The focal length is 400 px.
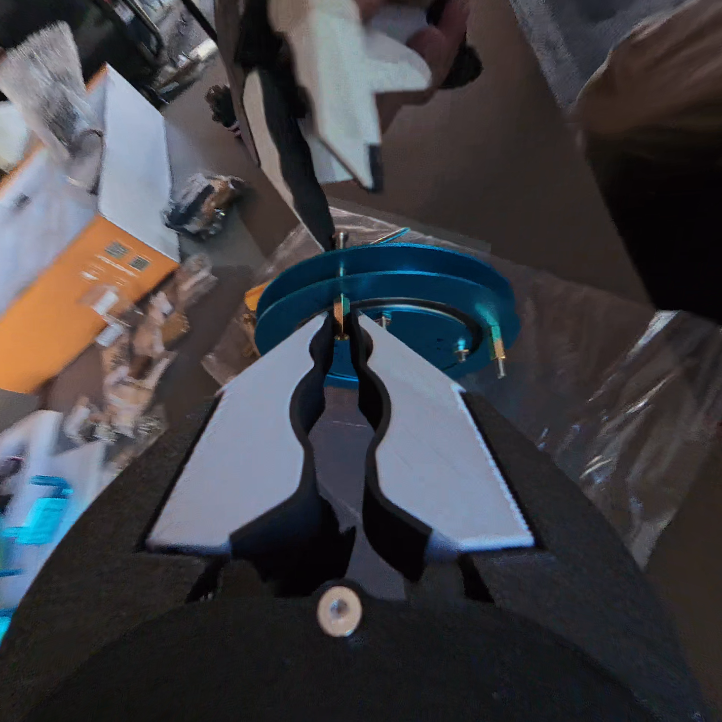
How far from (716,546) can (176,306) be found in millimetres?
416

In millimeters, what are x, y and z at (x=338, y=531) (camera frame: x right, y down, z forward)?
(-15, 101, 236)

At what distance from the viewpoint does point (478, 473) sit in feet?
0.252

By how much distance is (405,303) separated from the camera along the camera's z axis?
0.149 metres

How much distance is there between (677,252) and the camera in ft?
1.076

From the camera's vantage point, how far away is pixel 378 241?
11.27 inches

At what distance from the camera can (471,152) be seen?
0.925 feet

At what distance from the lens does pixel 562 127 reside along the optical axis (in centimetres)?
25.5

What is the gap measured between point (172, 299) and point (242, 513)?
38.4 cm

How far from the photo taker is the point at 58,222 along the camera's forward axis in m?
0.457

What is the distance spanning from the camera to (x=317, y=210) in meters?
0.163

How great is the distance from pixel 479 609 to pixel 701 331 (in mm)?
197

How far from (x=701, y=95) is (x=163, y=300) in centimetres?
49.0

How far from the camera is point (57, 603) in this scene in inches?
2.14

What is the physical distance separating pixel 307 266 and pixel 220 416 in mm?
75

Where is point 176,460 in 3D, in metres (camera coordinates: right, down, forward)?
(-0.037, 0.019, 0.076)

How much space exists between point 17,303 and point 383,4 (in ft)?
1.384

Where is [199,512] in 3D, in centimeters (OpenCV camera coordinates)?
(-2.8, 2.6, 6.7)
